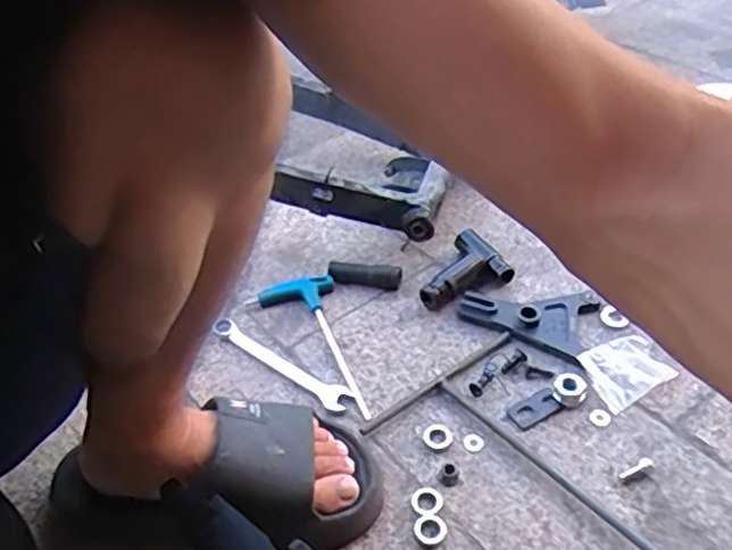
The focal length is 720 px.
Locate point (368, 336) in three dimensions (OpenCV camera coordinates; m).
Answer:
(0.003, 0.061, 0.703)

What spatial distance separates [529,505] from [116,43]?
17.78 inches

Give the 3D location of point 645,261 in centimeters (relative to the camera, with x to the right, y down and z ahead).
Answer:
(9.6, -0.5, 24.8)

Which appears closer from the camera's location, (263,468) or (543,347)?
(263,468)

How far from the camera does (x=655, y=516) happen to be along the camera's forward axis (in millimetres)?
547

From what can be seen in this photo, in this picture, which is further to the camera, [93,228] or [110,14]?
[93,228]

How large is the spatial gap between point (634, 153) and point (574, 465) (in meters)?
0.41

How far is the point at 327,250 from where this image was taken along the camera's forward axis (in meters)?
0.81

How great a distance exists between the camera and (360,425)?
0.62m

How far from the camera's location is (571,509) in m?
0.56

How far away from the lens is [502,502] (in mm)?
565

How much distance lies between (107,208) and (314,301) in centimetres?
42.7

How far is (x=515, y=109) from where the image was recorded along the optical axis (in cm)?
24.1

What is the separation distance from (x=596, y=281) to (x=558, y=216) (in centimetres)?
3.3

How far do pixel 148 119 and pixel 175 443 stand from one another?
0.947 feet

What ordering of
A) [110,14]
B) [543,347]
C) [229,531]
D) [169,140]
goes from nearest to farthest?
[110,14]
[169,140]
[229,531]
[543,347]

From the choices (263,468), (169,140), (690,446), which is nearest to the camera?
(169,140)

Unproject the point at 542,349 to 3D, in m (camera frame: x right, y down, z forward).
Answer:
(0.166, 0.070, 0.675)

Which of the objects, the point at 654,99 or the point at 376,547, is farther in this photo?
the point at 376,547

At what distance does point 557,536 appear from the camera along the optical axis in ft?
1.77

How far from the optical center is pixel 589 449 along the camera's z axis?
0.60 meters

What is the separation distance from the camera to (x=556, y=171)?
0.809 ft

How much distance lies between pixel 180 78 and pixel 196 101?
1.2 cm
